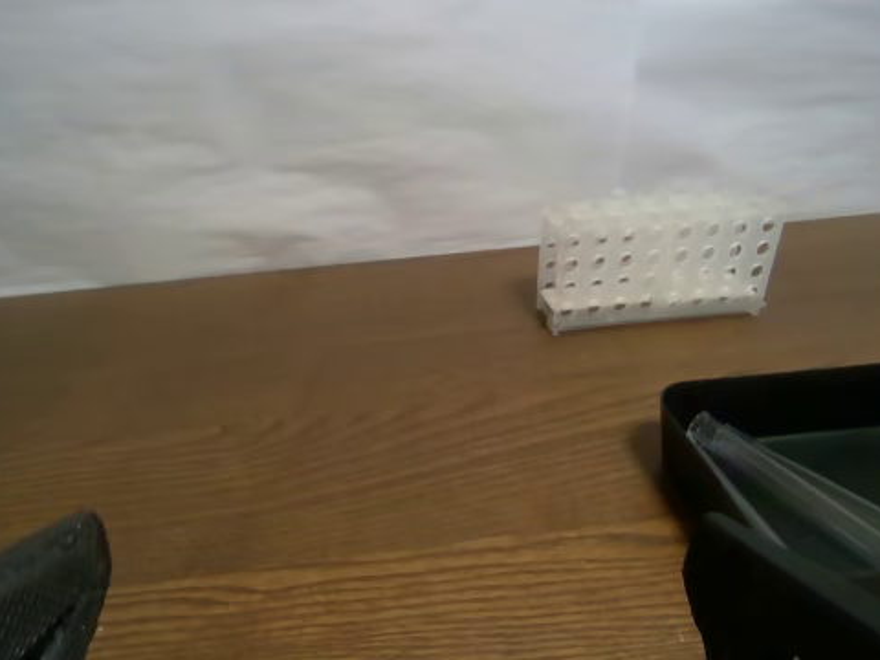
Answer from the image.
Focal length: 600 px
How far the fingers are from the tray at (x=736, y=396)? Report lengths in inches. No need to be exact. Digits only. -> 13
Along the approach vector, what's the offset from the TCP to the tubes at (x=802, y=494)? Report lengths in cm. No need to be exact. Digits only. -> 19
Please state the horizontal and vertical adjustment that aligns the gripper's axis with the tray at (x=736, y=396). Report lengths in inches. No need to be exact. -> right 7, down 5
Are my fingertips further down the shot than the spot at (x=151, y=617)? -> no
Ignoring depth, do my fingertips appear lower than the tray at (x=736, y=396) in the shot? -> yes
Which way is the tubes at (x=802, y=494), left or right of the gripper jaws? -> right
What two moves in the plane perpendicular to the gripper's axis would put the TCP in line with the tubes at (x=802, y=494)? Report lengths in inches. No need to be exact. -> right 8, down 6
